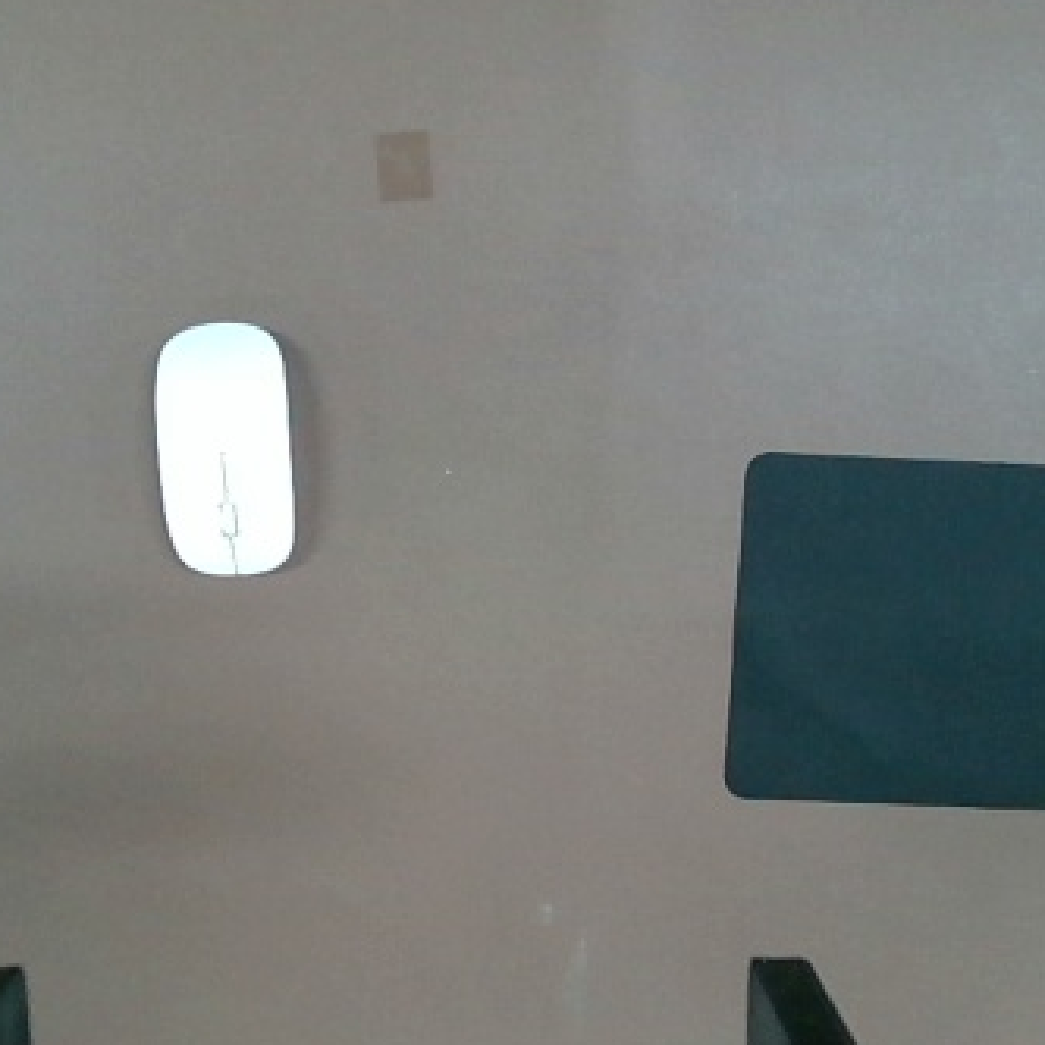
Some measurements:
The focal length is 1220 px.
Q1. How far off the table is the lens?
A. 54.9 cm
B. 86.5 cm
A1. A

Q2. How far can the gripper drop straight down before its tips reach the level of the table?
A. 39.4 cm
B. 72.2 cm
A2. A

